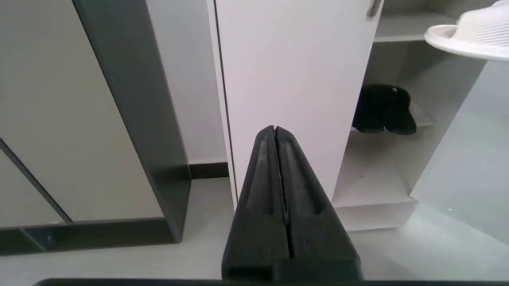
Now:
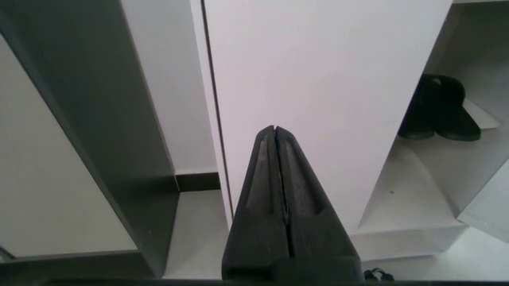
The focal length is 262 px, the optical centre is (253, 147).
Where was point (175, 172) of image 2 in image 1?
[188, 162]
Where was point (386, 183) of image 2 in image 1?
[358, 170]
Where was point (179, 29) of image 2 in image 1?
[196, 50]
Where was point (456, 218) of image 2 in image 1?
[408, 196]
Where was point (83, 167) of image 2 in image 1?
[133, 150]
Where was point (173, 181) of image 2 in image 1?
[187, 170]
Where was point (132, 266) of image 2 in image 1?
[158, 232]
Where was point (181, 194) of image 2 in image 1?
[193, 181]
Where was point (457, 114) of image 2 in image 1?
[402, 114]
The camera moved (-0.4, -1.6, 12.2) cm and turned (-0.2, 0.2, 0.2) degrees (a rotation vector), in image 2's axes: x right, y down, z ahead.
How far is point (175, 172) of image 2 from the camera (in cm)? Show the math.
Match in image 1: (188, 162)
Lens distortion: small
With the camera's turn undone = (188, 162) rotated by (0.2, -0.2, -0.2) degrees = (187, 161)
Parallax in x = 187 − 175 = 12 px
Pixels from centre = 187 − 253 = -66 px
Depth = (focal length × move right − pixels from centre × move ahead) / parallax = (262 × (-0.4) − (-66) × 12.2) / 12 = (-104.8 − (-805.2)) / 12 = 700.4 / 12 = 58.4 cm
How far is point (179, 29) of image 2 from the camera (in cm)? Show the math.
Match in image 1: (196, 50)
Lens distortion: small
With the camera's turn undone = (196, 50) rotated by (0.2, -0.2, -0.2) degrees = (195, 49)
Parallax in y = 49 − 29 = 20 px
Pixels from centre = 49 − 147 = -98 px
Depth = (focal length × move down − pixels from centre × move ahead) / parallax = (262 × (-1.6) − (-98) × 12.2) / 20 = (-419.2 − (-1195.6)) / 20 = 776.4 / 20 = 38.8 cm
